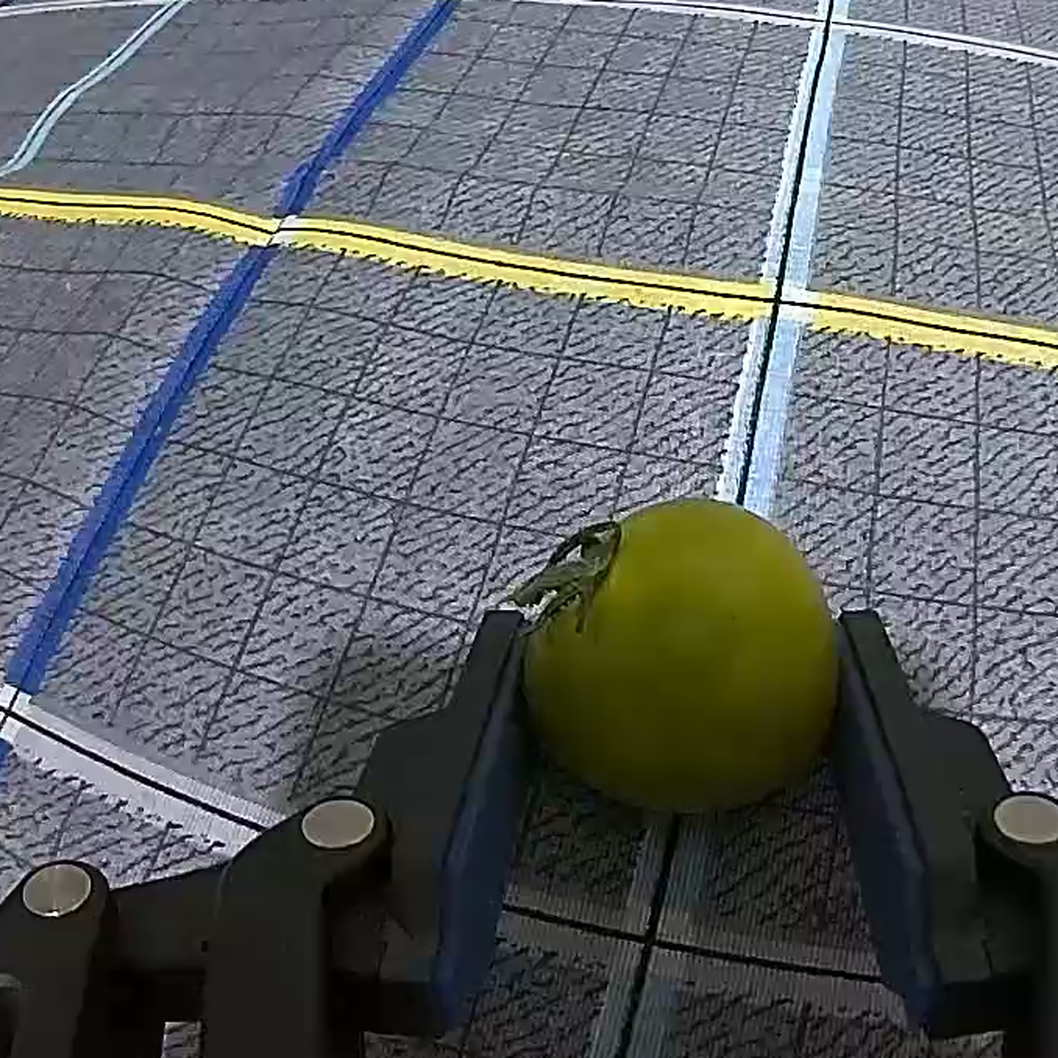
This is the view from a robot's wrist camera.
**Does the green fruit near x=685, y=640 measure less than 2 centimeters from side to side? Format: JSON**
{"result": false}

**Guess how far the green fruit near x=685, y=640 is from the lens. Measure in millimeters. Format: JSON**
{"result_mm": 97}

